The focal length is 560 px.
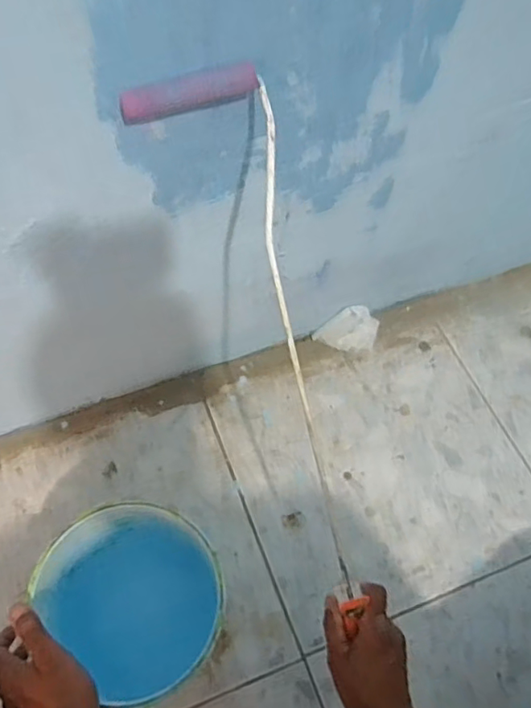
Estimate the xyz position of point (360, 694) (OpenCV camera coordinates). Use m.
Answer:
(0.080, 0.293, 0.477)

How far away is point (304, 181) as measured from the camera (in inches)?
22.78

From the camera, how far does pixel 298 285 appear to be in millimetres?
741

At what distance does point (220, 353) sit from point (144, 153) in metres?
0.39

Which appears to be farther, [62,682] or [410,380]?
[410,380]

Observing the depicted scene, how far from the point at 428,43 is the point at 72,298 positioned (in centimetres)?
41.3

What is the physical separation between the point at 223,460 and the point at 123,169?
43.3cm

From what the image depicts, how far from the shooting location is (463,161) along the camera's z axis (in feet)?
2.25

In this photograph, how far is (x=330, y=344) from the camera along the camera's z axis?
2.894 feet

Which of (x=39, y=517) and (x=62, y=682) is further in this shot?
(x=39, y=517)

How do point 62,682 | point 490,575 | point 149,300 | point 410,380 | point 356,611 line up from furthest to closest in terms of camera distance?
point 410,380, point 490,575, point 149,300, point 356,611, point 62,682

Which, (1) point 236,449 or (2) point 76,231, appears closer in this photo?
(2) point 76,231

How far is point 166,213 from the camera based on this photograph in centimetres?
53.7

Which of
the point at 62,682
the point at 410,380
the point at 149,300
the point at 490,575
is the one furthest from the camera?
the point at 410,380

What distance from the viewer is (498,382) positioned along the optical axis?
875 millimetres

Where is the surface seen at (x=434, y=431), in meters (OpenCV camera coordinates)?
(0.245, 0.114, 0.825)

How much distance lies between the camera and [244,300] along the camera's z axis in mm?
718

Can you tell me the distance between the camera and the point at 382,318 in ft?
2.99

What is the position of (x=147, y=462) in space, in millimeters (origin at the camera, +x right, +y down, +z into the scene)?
(-165, 151, 763)

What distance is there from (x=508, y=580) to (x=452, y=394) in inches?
10.40

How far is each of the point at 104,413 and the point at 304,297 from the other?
32.7 cm

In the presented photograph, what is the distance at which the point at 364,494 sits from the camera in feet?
2.52

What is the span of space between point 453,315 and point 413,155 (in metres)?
0.38
